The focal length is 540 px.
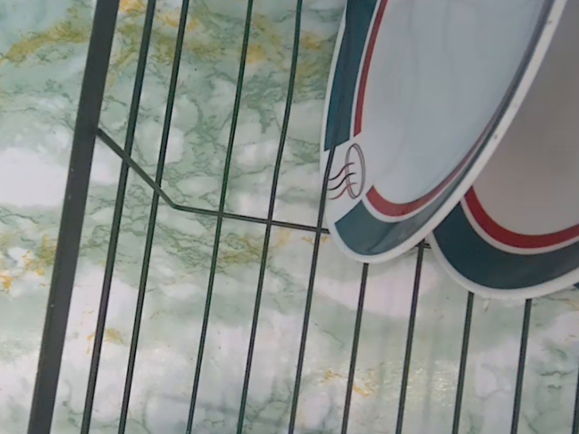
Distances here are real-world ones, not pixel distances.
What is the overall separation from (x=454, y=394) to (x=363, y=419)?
48 millimetres

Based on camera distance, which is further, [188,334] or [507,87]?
[188,334]

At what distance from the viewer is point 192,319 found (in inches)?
11.79

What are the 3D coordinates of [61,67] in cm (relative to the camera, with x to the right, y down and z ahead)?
(-14.1, -8.8, 32.2)

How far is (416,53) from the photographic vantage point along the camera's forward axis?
0.815 feet

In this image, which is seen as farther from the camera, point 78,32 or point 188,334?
point 78,32

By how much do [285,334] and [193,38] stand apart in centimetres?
17.3

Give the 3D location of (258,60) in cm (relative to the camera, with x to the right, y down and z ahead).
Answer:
(-2.2, -8.5, 33.5)

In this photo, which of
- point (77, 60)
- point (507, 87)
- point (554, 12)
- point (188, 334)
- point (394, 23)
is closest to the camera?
point (554, 12)

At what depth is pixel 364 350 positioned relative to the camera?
0.306 metres

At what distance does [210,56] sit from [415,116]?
14.2cm

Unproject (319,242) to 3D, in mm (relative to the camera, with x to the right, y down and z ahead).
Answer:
(14, 14, 314)

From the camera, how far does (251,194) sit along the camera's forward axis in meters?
0.318

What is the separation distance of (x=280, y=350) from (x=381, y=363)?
5.3cm

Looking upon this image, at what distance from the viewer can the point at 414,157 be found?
0.767ft

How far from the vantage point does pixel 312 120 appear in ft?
1.083

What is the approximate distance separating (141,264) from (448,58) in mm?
176

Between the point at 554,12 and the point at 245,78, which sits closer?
the point at 554,12

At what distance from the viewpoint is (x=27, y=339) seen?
0.286 meters

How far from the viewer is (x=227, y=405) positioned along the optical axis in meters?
0.292

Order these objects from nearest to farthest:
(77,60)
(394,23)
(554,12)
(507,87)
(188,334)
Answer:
1. (554,12)
2. (507,87)
3. (394,23)
4. (188,334)
5. (77,60)

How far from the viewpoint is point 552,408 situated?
0.310 m

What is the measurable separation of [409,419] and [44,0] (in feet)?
1.041
